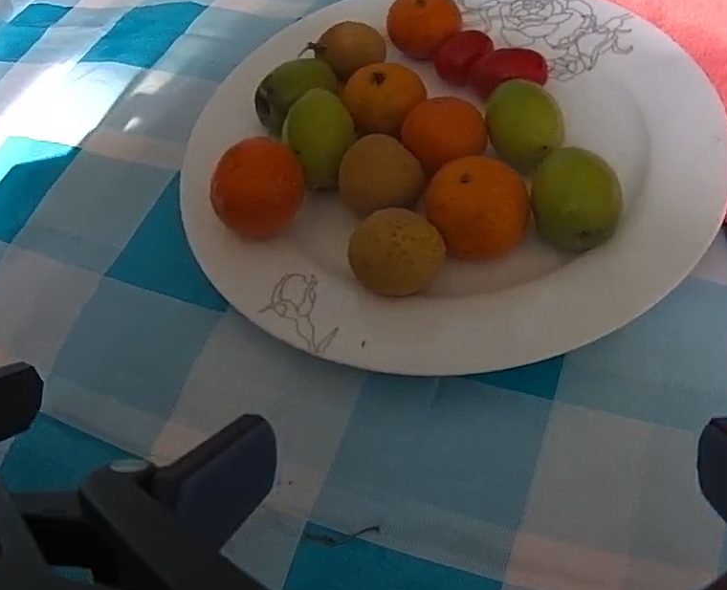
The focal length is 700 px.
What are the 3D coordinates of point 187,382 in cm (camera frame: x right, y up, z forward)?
(-5.8, -2.9, 22.6)

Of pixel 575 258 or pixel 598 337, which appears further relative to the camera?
pixel 575 258

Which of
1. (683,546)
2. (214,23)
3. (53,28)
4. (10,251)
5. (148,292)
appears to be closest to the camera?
(683,546)

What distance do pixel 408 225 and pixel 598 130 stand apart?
3.67 inches

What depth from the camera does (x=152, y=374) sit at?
0.230 metres

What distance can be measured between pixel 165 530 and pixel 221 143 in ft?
0.700

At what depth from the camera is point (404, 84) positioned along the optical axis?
0.250 m

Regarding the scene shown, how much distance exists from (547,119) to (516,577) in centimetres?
14.6

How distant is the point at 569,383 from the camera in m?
0.206

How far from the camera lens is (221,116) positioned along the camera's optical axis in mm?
280

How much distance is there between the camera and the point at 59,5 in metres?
0.401

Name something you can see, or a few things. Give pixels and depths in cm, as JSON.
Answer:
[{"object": "big white plate", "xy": [649, 227], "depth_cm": 21.5}]

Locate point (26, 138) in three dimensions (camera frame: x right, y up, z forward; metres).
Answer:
(-0.169, 0.074, 0.319)

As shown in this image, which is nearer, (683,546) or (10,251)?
(683,546)

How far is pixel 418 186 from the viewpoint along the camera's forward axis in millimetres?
231

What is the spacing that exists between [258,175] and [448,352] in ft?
0.274

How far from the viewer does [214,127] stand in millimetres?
276

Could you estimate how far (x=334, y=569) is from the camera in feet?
0.609
